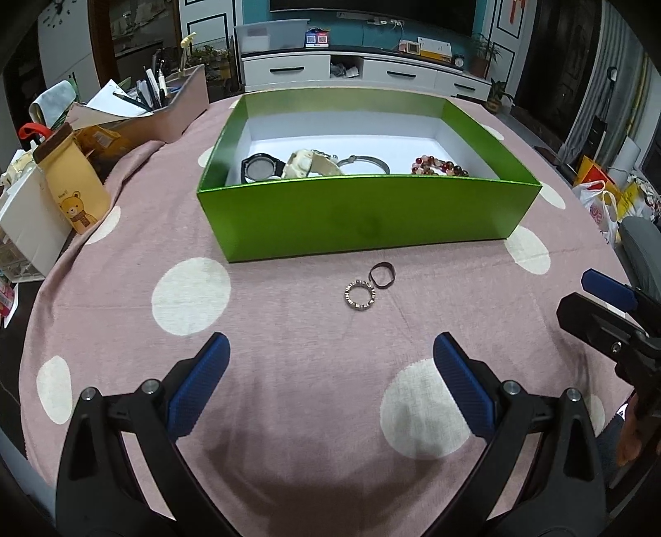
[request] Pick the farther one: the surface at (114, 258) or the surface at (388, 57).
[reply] surface at (388, 57)
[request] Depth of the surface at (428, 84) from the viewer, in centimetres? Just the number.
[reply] 151.5
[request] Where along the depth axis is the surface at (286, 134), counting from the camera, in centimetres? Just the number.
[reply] 30.3
